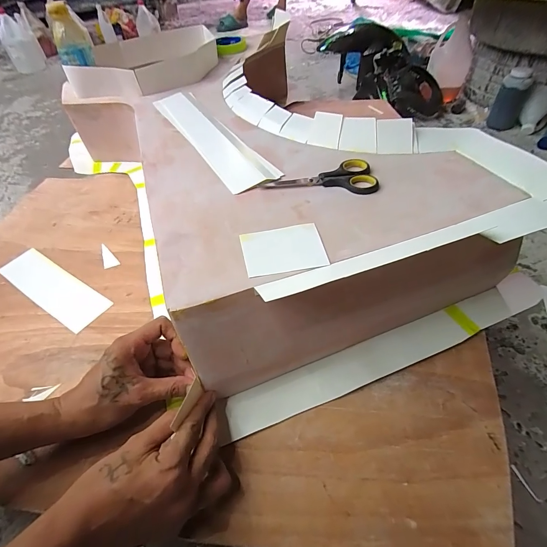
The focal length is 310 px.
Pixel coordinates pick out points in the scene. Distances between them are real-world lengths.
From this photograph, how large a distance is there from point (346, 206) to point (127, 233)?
396 millimetres

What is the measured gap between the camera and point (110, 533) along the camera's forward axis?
0.739 ft

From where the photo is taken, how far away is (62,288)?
19.18 inches

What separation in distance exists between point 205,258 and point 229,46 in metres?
0.703

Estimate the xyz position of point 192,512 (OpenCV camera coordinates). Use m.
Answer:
(-0.067, 0.196, 0.257)

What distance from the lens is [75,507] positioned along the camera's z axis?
0.743 feet

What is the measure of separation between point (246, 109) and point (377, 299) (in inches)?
15.38

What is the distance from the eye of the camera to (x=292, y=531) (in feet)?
0.899

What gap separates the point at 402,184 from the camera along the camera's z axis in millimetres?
371

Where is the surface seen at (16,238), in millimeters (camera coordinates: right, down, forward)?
(-460, -62, 561)

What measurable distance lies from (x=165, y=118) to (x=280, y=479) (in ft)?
1.838

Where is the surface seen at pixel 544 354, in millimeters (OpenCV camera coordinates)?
(529, 159, 611)

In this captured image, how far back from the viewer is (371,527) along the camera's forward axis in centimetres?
27.2

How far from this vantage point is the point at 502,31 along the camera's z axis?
114.2cm

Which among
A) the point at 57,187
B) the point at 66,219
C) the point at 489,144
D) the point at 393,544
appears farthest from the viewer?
the point at 57,187

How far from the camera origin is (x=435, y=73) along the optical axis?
4.528 ft

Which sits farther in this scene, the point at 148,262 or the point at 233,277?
the point at 148,262

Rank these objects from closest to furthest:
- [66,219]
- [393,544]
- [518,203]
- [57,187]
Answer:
[393,544], [518,203], [66,219], [57,187]

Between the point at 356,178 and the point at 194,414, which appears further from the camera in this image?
the point at 356,178

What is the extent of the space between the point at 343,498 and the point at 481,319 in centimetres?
26.7

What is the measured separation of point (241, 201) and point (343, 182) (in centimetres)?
12.3

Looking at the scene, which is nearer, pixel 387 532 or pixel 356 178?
pixel 387 532

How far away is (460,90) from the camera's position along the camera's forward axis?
135.8 centimetres
